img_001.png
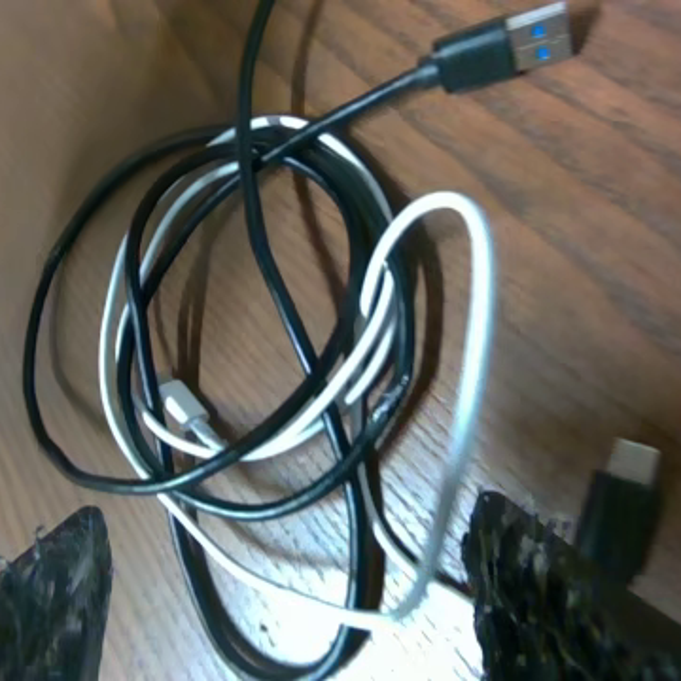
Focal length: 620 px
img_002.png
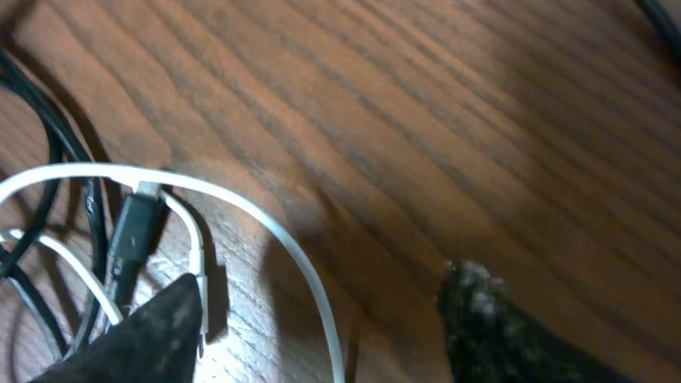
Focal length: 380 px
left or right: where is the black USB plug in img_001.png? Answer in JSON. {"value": "right"}
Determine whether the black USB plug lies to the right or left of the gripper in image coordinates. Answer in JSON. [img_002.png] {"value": "left"}
